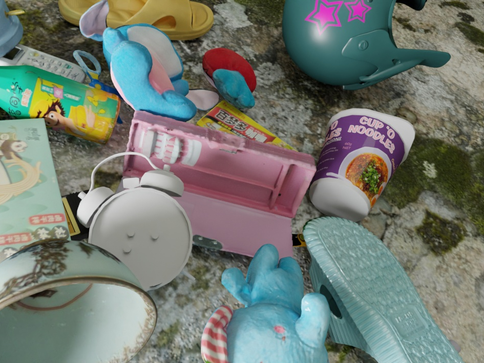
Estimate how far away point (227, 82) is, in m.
0.691
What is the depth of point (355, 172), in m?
0.588
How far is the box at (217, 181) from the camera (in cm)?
56.1
